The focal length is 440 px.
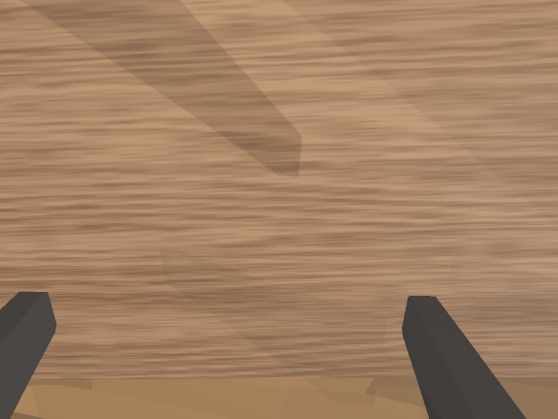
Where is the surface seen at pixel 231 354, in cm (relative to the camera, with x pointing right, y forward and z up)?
(-2.0, 18.8, -6.2)

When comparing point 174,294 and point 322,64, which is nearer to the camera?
point 322,64

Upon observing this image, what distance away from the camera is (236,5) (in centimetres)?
11.9

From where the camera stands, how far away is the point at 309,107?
0.436 ft

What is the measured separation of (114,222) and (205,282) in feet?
0.133

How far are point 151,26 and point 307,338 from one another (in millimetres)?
130

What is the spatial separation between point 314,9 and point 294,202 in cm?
6.1

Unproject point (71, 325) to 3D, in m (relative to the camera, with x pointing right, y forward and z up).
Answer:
(-0.086, 0.181, -0.048)

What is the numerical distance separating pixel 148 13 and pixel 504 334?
175 millimetres

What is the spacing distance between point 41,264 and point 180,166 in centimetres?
7.1

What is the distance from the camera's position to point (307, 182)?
146 millimetres

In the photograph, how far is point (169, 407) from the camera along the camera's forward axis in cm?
20.8

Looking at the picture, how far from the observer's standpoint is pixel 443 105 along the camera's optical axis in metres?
0.132

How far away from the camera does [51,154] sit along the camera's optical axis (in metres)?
0.142

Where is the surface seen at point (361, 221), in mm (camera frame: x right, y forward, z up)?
(29, 154, -4)

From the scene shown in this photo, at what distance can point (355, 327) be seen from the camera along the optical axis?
17.9 centimetres

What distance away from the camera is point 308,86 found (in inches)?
5.11

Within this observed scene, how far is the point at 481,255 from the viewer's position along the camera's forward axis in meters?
0.160

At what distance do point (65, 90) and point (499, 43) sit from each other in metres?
0.127
